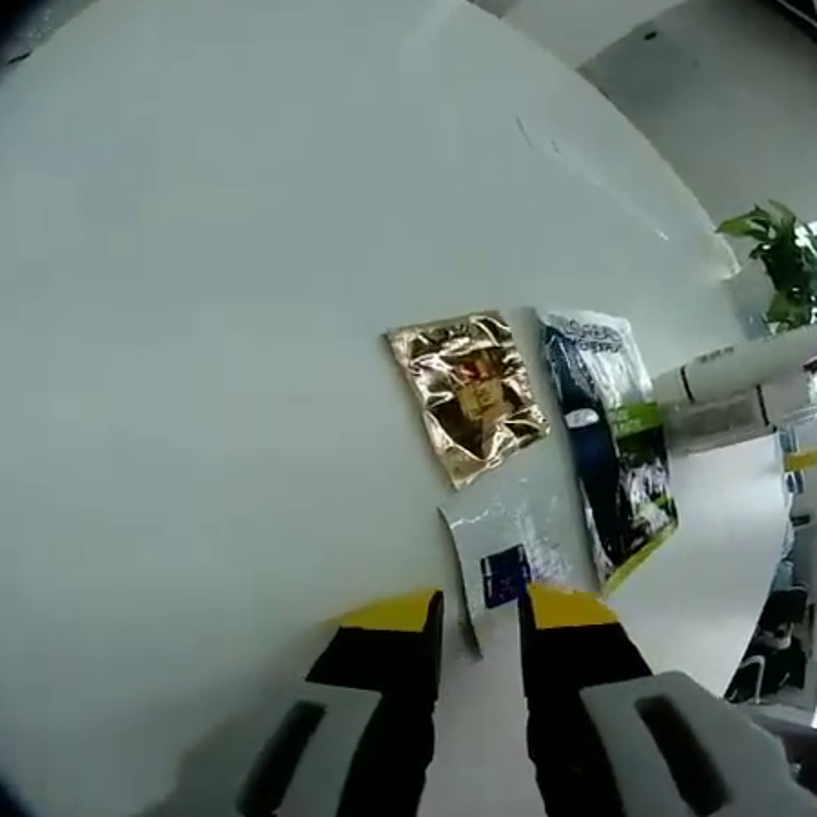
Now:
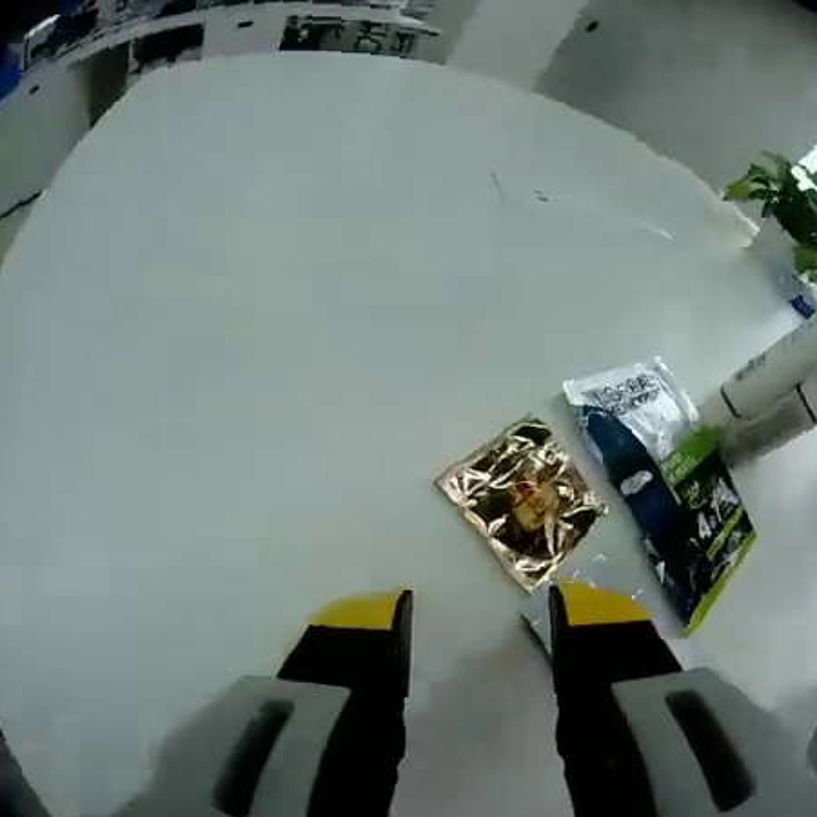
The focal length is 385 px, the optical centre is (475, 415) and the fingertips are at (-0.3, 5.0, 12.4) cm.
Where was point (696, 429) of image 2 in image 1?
[646, 399]
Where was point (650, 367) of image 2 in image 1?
[617, 325]
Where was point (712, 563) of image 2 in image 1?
[635, 533]
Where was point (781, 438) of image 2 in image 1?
[726, 436]
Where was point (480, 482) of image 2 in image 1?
[429, 352]
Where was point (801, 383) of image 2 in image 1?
[762, 384]
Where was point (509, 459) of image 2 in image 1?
[464, 341]
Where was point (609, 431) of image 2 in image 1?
[567, 360]
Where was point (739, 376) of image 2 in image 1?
[704, 359]
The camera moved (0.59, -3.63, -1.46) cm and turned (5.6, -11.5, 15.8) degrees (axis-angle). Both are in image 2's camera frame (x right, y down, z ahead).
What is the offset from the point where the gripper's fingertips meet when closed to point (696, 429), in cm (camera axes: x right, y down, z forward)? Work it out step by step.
Same point in image 1: (646, 399)
Lens distortion: too large to triangulate
Depth ~ 23.2 cm
Right of the camera ~ 15.1 cm
Down from the camera ~ 0.9 cm
Offset = (right, down, depth) - fingertips = (15.1, 0.9, 23.2) - (-0.3, 5.0, 12.4) = (15.4, -4.1, 10.8) cm
Would closing now pinch that exact spot? no
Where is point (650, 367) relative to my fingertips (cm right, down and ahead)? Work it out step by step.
Same point in image 1: (617, 325)
Lens distortion: too large to triangulate
Depth ~ 24.9 cm
Right of the camera ~ 12.3 cm
Down from the camera ~ -3.4 cm
Offset = (right, down, depth) - fingertips = (12.3, -3.4, 24.9) - (-0.3, 5.0, 12.4) = (12.6, -8.4, 12.5) cm
Would closing now pinch that exact spot? no
